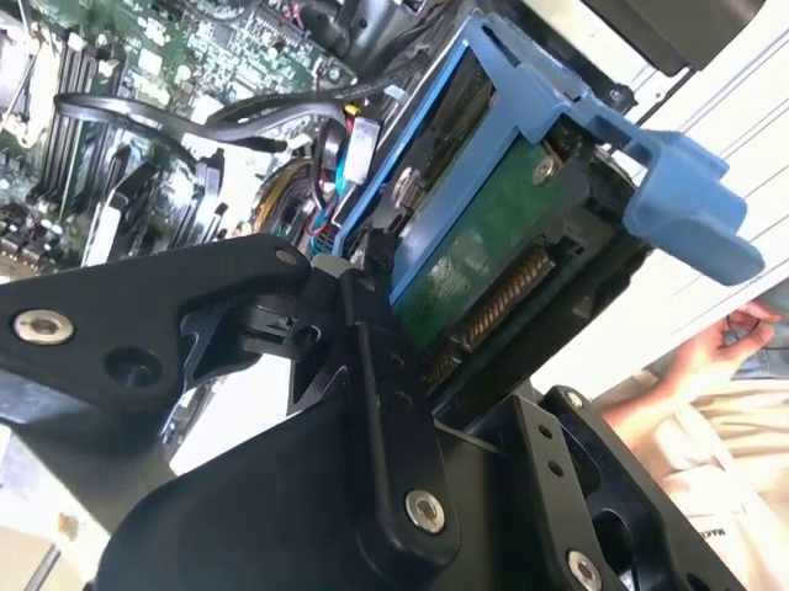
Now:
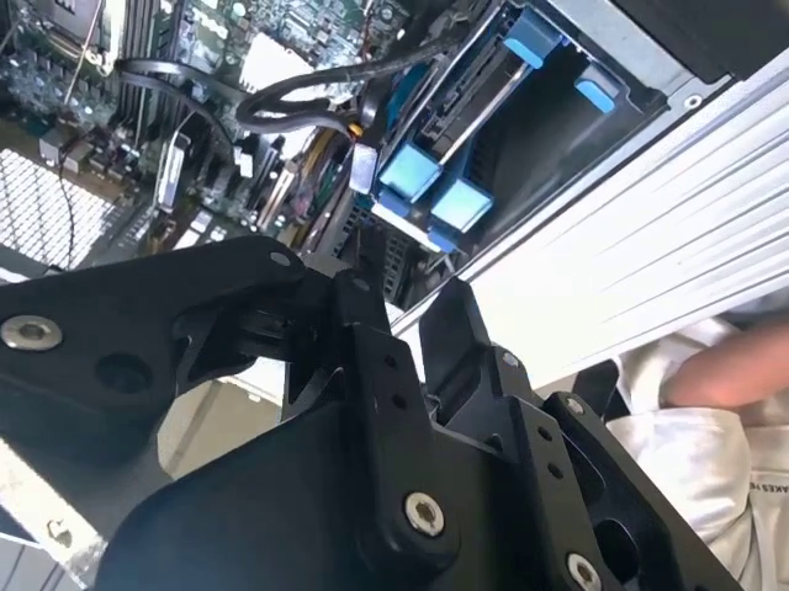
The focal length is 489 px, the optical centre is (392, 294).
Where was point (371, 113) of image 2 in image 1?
[334, 150]
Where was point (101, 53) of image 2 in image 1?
[25, 122]
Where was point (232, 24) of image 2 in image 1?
[175, 88]
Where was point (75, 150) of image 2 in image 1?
out of view
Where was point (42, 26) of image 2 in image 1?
out of view
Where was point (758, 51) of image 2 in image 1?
[710, 41]
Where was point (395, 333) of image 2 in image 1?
hidden
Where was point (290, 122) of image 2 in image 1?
[271, 117]
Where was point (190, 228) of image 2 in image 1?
hidden
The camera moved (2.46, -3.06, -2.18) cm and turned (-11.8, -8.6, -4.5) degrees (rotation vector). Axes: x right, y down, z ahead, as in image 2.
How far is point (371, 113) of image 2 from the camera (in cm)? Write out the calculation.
Same point in image 1: (334, 150)
Lens distortion: small
Corrected for the turn = (334, 150) rotated by (11.8, 8.6, 4.5) degrees = (423, 31)
Disparity in y = 31 - 113 = -82 px
Pixels from centre = 31 - 294 = -263 px
Depth = (focal length * move down - pixels from centre * move ahead) / disparity = (489 * (-3.06) - (-263) * (-2.18)) / (-82) = (-1496.34 - 573.34) / (-82) = -2069.68 / (-82) = 25.2 cm
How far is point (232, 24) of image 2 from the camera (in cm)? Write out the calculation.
Same point in image 1: (175, 88)
Lens distortion: small
Corrected for the turn = (175, 88) rotated by (11.8, 8.6, 4.5) degrees = (260, -44)
Disparity in y = -44 - 24 = -68 px
Pixels from centre = -44 - 294 = -338 px
Depth = (focal length * move down - pixels from centre * move ahead) / disparity = (489 * (-3.06) - (-338) * (-2.18)) / (-68) = (-1496.34 - 736.84) / (-68) = -2233.18 / (-68) = 32.8 cm
